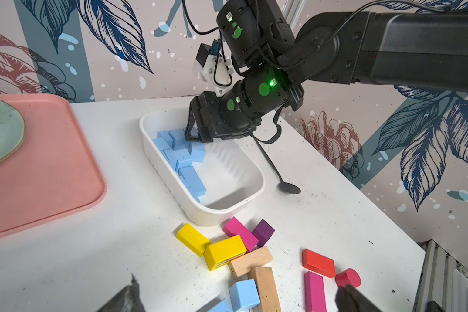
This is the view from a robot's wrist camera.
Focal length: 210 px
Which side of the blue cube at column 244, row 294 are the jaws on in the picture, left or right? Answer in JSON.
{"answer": "left"}
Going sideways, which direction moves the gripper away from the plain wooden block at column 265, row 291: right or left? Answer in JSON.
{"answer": "left"}
